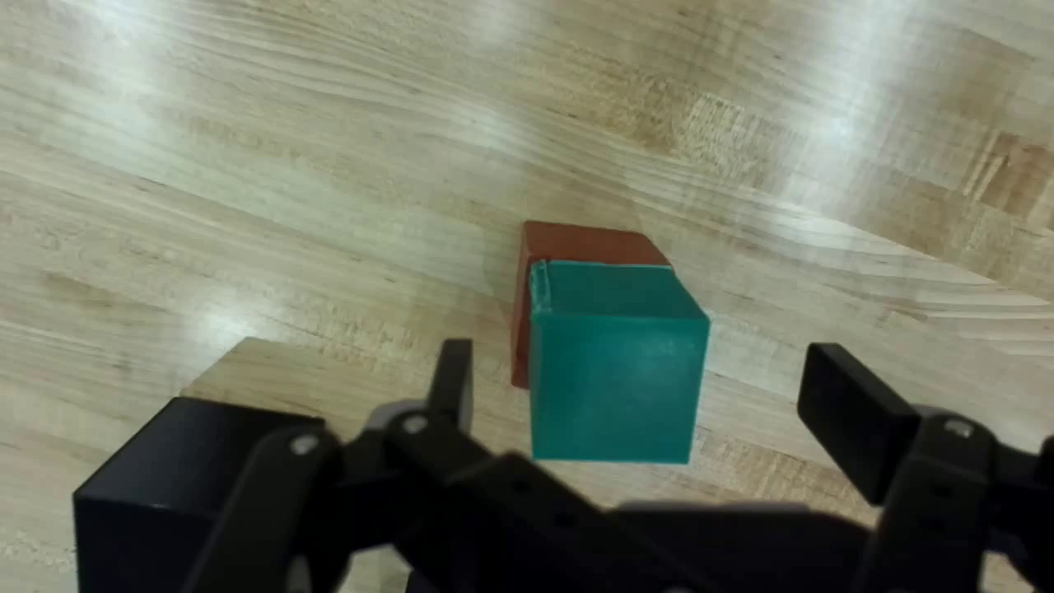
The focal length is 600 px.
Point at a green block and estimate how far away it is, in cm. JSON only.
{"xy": [617, 388], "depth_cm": 15.7}
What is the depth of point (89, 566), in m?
0.213
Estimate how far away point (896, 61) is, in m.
0.223
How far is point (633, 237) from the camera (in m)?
0.234
